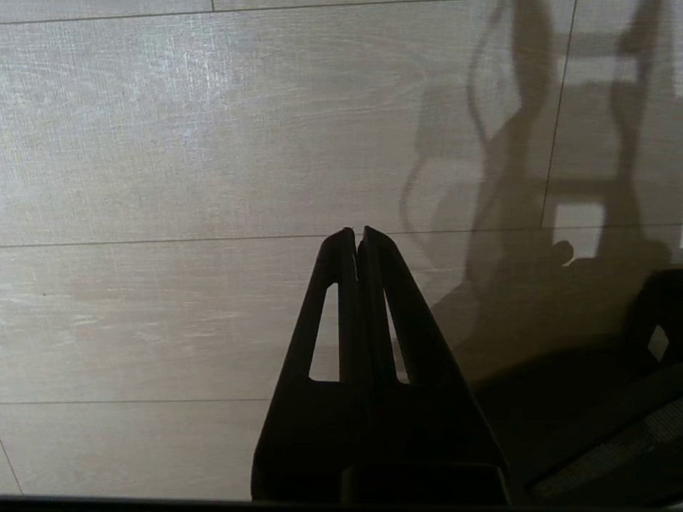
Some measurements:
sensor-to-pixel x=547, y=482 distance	319 mm
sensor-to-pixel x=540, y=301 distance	485 mm
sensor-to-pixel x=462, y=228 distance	454 mm
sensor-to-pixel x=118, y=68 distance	390 mm
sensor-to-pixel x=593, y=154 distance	429 mm
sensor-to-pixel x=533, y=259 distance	468 mm
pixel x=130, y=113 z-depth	405 mm
